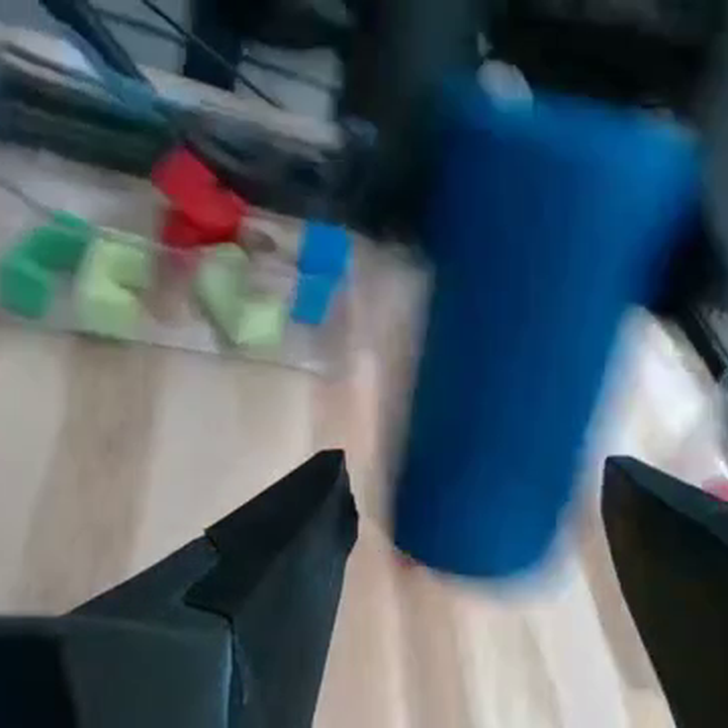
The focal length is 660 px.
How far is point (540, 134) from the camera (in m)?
0.070
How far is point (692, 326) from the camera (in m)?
0.681
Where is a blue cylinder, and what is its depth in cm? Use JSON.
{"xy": [565, 191], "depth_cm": 7.1}
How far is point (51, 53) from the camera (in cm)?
50.9
